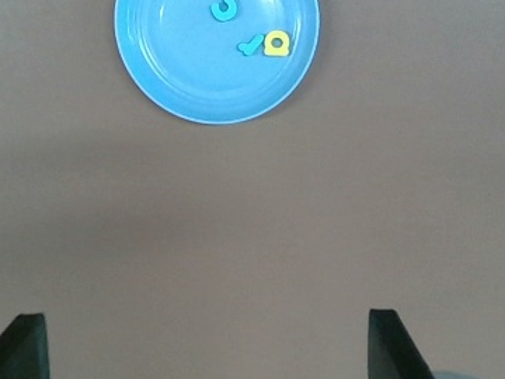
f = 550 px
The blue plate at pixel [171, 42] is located 41 centimeters from the end effector's fingertips.
